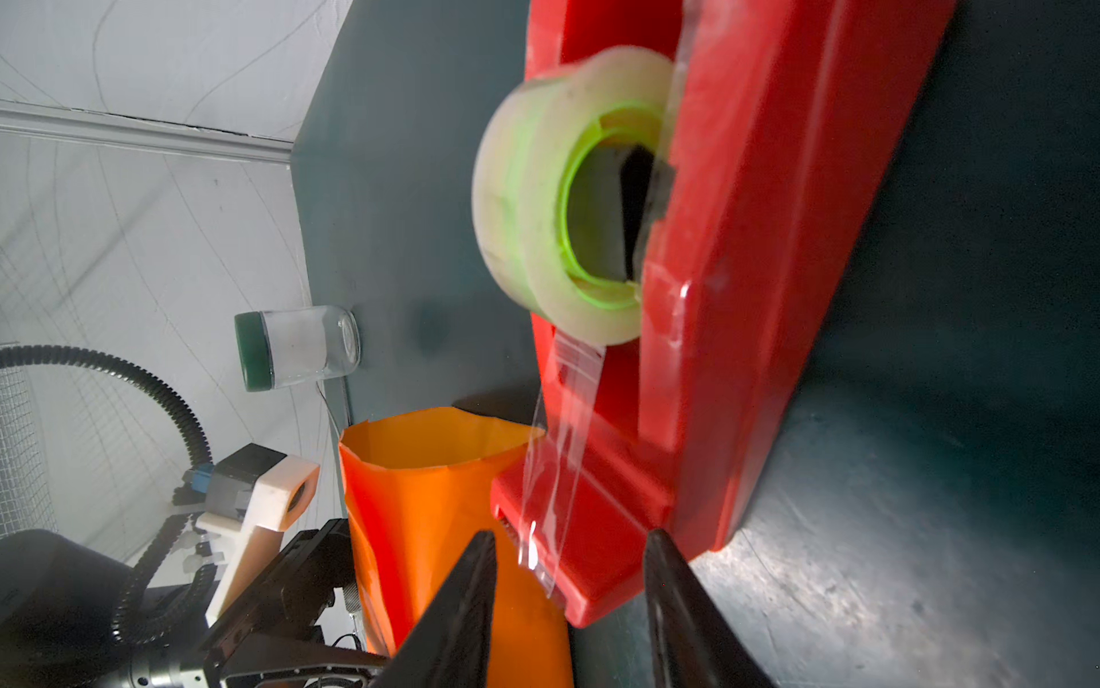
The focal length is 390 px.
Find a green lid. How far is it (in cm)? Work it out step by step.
Pixel: (255, 352)
Edges: (248, 312), (260, 390)
Span in the image = sqrt((260 - 248)^2 + (390 - 312)^2) = 79 px
Physical span: about 8.2 cm
Depth = focal length * physical span / span in the image = 390 * 8.2 / 79 = 40.5 cm
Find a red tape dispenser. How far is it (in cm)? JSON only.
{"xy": [743, 238], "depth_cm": 6.6}
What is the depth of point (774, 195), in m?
0.066
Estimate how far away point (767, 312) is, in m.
0.081
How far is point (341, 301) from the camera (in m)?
0.522
